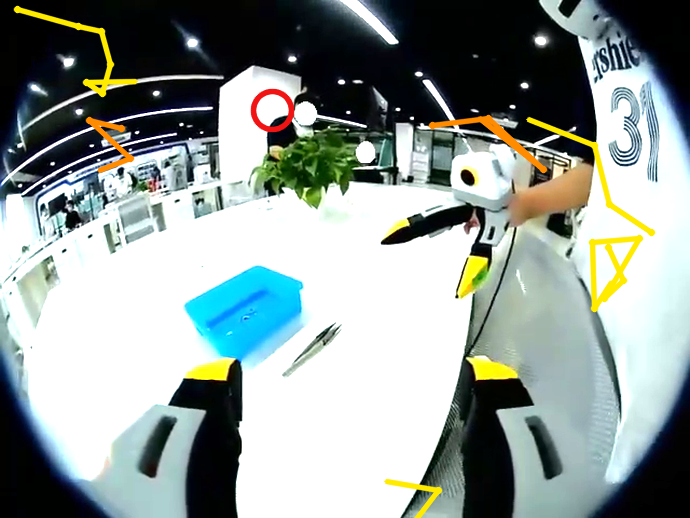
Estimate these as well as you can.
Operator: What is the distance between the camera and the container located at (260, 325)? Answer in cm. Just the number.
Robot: 28.9
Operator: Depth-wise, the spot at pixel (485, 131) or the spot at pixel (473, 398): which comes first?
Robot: spot at pixel (473, 398)
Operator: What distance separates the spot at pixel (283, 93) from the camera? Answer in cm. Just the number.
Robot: 271.2
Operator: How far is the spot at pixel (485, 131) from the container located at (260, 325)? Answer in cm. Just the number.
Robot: 658.9
